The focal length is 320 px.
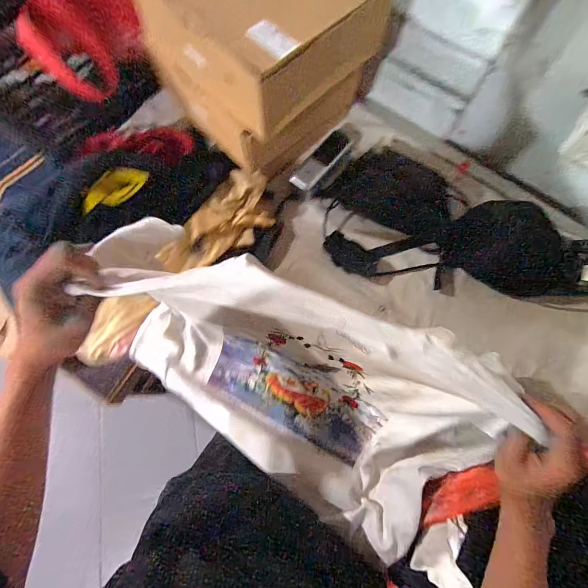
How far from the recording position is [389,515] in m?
0.469

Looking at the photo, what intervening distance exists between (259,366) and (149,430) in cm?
82.9

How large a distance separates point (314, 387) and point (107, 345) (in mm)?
367

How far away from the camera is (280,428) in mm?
542

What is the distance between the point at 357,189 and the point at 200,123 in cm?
32.0

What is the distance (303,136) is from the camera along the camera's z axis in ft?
1.977

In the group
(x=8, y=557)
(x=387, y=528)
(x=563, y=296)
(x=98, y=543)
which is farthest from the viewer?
(x=98, y=543)

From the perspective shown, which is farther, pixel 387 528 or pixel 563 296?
pixel 563 296

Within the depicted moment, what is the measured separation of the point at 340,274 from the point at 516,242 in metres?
0.328

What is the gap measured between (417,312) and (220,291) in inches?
15.63

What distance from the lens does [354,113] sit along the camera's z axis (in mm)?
709

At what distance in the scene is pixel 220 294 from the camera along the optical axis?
36.2 cm

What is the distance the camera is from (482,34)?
51.7 cm

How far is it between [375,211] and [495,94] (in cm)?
29.4

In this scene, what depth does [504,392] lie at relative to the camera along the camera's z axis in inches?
13.02

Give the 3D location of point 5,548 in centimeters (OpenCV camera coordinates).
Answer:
(-28.5, 25.1, 31.7)

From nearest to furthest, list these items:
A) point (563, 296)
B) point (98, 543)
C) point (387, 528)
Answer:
point (387, 528)
point (563, 296)
point (98, 543)

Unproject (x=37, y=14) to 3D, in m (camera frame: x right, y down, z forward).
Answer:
(-0.360, -0.392, 0.449)

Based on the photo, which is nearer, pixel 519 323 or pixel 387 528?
pixel 387 528

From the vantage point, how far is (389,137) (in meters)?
0.694

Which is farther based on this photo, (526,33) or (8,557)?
(526,33)

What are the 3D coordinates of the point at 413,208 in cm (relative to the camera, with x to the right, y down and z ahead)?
(23.1, -16.6, 62.1)

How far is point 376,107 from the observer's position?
2.387ft
